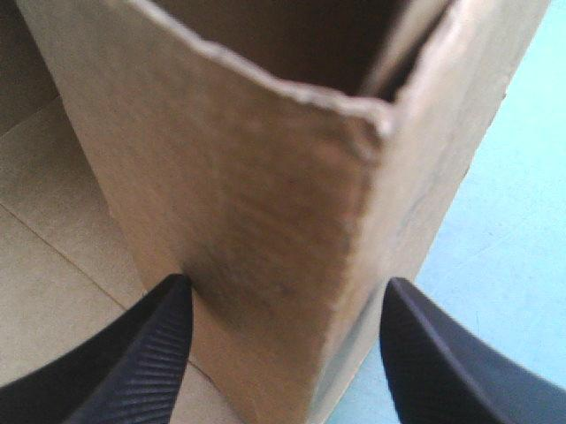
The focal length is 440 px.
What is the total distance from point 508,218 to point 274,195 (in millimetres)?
247

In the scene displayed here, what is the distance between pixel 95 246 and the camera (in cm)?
25.4

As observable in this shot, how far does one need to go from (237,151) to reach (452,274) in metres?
0.216

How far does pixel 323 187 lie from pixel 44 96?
311 millimetres

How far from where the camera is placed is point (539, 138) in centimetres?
30.7

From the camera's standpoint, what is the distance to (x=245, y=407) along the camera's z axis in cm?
19.4

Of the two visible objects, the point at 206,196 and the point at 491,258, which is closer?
the point at 206,196

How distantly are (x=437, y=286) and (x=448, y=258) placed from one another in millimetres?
20

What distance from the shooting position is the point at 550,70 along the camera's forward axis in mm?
347

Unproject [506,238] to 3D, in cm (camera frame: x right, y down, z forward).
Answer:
(13.4, 2.8, 26.3)

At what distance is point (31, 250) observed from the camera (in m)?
0.252

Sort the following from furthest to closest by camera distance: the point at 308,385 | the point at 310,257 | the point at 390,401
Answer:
the point at 390,401 → the point at 308,385 → the point at 310,257

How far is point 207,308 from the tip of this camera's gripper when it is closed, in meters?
0.030

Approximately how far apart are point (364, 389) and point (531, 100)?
0.811ft

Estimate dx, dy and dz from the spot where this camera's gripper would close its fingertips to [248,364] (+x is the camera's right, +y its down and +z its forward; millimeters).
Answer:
(-12, 24, 21)

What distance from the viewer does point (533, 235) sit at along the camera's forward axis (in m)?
0.265

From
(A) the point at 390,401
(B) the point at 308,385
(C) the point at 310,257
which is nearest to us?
(C) the point at 310,257

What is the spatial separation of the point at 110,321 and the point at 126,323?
0.158 m

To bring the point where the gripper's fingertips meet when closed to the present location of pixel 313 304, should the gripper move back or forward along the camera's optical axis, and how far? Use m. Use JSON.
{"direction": "back", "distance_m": 0.040}

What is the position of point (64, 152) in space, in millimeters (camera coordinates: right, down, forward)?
(-144, -26, 291)

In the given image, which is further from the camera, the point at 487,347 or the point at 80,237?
the point at 80,237

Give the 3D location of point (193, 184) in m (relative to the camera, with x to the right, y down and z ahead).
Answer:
(-0.018, -0.001, 0.087)

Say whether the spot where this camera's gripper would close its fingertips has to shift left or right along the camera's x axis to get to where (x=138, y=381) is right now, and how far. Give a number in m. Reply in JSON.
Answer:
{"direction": "left", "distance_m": 0.028}

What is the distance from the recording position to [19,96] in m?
0.294

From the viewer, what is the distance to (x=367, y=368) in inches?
8.64

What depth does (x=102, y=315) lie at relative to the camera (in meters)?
0.232

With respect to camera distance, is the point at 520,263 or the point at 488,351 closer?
the point at 488,351
